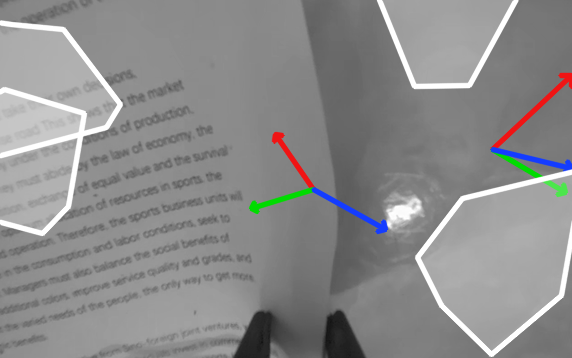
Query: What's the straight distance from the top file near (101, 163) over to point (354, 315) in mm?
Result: 93 mm.
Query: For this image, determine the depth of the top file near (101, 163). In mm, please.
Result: 88 mm.
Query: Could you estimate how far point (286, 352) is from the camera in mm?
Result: 108 mm.
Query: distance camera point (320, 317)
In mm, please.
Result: 104 mm.
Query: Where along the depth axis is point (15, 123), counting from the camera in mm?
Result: 84 mm.
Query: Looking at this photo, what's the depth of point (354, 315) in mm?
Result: 111 mm.
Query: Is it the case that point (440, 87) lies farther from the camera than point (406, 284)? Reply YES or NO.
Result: NO.
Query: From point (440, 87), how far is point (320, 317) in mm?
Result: 76 mm.
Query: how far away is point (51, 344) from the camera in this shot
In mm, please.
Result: 114 mm.
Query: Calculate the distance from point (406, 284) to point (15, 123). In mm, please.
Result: 125 mm.
